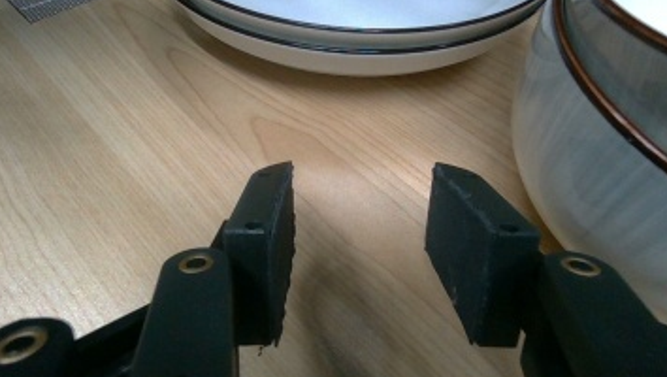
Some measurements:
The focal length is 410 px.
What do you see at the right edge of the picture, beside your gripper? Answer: Bowls with brown rims
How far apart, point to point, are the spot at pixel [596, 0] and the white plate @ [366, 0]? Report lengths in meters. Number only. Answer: 0.135
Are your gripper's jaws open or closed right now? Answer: The jaws are open, with nothing between them.
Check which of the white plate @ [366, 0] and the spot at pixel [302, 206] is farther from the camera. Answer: white plate @ [366, 0]
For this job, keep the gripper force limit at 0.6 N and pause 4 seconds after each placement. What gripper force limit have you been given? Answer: 0.6 N
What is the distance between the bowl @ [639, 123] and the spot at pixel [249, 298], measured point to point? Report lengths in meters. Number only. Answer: 0.072
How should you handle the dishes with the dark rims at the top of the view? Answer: Grip them gently by the rim and keep them level so they don't slip or chip.
